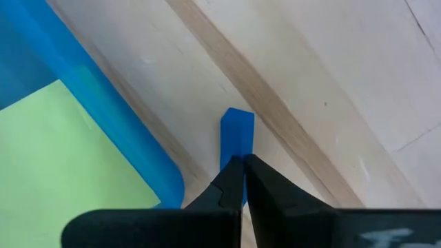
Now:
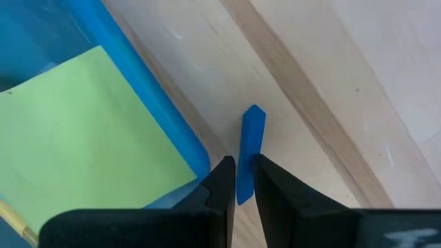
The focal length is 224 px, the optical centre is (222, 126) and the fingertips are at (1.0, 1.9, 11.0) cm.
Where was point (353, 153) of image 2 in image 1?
[326, 166]
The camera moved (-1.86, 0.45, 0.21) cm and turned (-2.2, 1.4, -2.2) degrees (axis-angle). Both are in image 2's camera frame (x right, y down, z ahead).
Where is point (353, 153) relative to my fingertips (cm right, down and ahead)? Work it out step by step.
Match in image 1: (326, 166)
Lens distortion: small
Corrected for the turn = (326, 166) rotated by (2.2, -1.4, 2.2) degrees = (317, 161)
Disparity in x = 317 - 353 = -36 px
Pixels from centre = 317 - 222 = 95 px
Depth = (focal length * move right - pixels from centre * move ahead) / disparity = (224 * (-1.86) - 95 * 0.21) / (-36) = (-416.64 - 19.95) / (-36) = -436.59 / (-36) = 12.1 cm
Right of the camera = (x - centre x) * depth / focal length = (353 - 222) * 12.1 / 224 = 7.1 cm
Down from the camera = (y - centre y) * depth / focal length = (153 - 126) * 12.1 / 224 = 1.5 cm
Offset = (right, down, depth) - fingertips = (7.1, 1.5, 12.1) - (1.0, 1.9, 11.0) = (6.1, -0.4, 1.1) cm
Between the fingers? no
